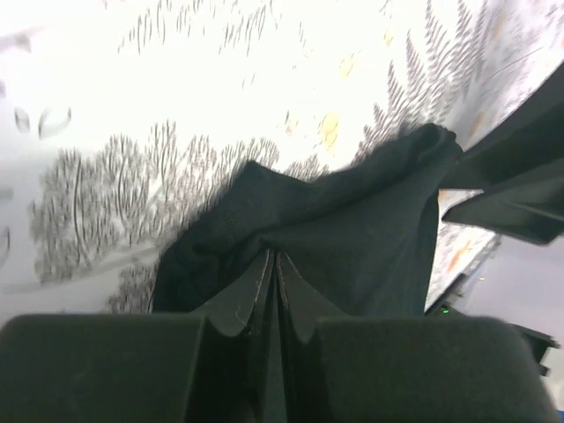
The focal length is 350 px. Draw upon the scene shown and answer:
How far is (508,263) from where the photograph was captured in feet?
2.30

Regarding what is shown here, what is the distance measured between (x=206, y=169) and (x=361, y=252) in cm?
9.9

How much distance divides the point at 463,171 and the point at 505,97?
0.458ft

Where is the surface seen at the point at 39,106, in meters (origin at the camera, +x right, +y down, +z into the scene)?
(-0.054, -0.025, 0.078)

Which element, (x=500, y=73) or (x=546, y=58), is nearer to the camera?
(x=500, y=73)

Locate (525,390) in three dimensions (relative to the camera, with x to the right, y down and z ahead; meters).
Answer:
(0.021, 0.015, 0.029)

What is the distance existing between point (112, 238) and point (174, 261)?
0.083ft

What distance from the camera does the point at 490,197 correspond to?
213 millimetres

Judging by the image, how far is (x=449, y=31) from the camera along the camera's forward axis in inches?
7.73

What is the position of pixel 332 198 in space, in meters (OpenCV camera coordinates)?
(0.028, -0.008, 0.171)

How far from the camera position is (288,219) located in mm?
148

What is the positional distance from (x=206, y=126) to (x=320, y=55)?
5.6 centimetres

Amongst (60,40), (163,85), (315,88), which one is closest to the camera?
(60,40)

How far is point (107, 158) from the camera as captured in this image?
94mm

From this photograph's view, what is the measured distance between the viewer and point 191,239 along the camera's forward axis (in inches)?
4.91

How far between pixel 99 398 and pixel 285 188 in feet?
0.40

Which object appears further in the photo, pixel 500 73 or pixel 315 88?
pixel 500 73

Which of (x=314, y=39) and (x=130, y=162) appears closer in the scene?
(x=130, y=162)

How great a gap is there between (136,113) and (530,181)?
0.22 m

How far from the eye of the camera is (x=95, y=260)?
104mm

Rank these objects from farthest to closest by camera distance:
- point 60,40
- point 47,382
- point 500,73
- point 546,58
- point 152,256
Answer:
point 546,58 → point 500,73 → point 152,256 → point 60,40 → point 47,382

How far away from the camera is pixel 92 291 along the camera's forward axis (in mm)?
107

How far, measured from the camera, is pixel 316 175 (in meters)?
0.16
